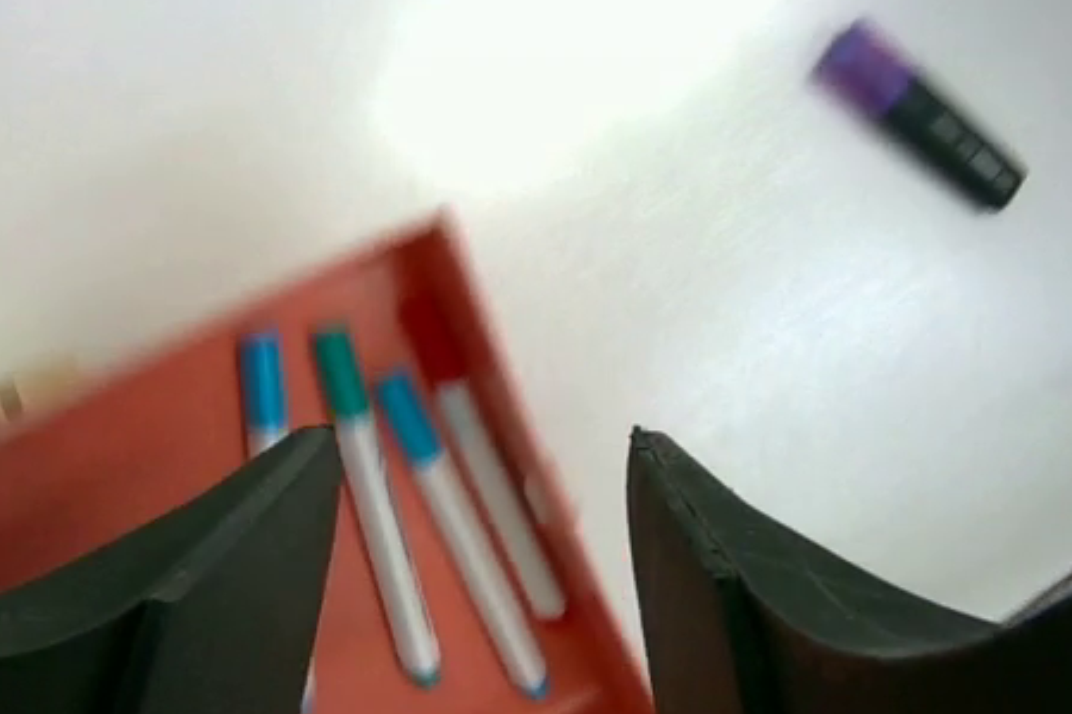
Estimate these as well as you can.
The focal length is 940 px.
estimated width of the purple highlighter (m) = 0.03
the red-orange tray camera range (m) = 0.28
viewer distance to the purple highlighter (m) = 0.38
